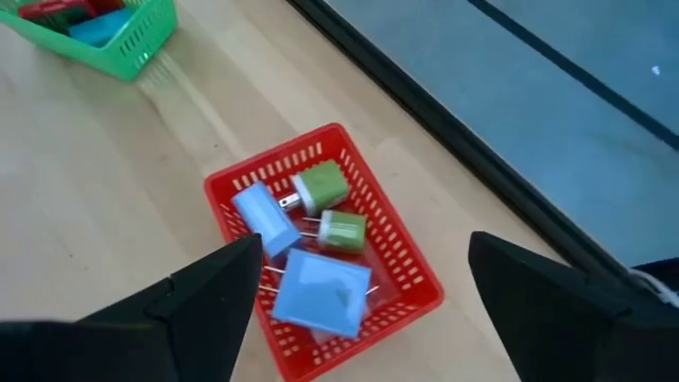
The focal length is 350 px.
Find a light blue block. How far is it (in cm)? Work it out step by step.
Position in the image: (324, 282)
Opposite edges: (281, 282), (364, 304)
Apparent size = sqrt((364 - 281)^2 + (304 - 282)^2) = 86 px
Real size ≈ 5.5 cm
Depth = focal length * real size / apparent size = 350 * 5.5 / 86 = 22.4 cm
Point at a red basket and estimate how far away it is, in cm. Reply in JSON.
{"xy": [408, 295], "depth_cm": 25.9}
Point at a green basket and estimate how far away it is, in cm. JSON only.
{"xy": [121, 58], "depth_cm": 32.1}
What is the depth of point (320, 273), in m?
0.23
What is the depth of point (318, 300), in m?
0.22
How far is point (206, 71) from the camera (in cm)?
35.8
